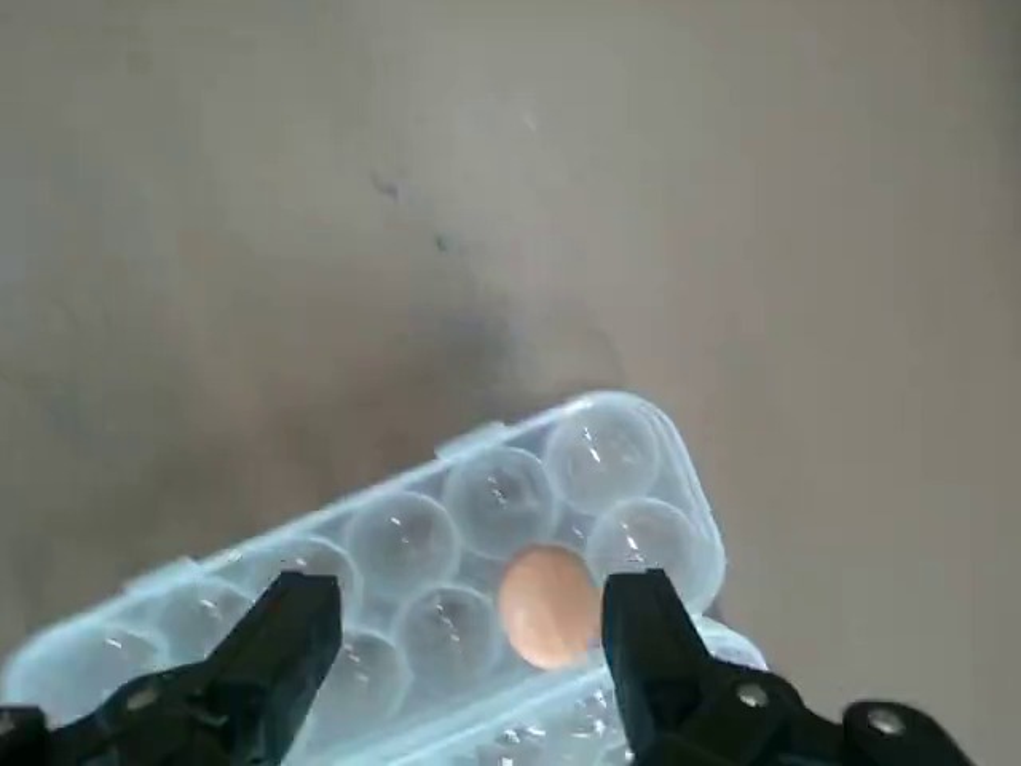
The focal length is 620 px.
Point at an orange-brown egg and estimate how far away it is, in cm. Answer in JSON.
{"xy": [547, 599], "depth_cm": 26.0}
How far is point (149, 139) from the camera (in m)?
0.267
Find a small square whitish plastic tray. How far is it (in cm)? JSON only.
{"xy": [594, 477], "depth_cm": 28.2}
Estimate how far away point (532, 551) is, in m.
0.275
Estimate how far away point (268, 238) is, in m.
0.275
